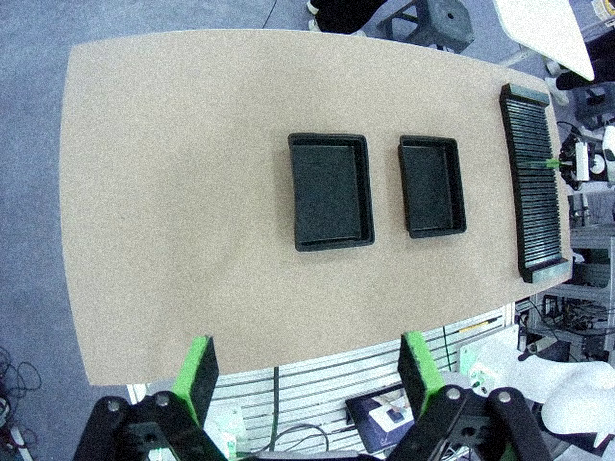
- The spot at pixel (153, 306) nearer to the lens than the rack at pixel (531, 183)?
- Yes
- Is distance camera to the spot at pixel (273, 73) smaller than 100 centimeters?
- Yes
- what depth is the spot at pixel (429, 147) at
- 65.0 centimeters
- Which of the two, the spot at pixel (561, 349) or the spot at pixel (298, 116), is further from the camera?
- The spot at pixel (561, 349)
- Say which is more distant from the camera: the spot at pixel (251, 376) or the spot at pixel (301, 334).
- The spot at pixel (251, 376)
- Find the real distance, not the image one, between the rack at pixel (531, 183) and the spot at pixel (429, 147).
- 31.4 centimeters
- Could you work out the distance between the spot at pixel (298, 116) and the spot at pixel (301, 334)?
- 37.4 centimeters
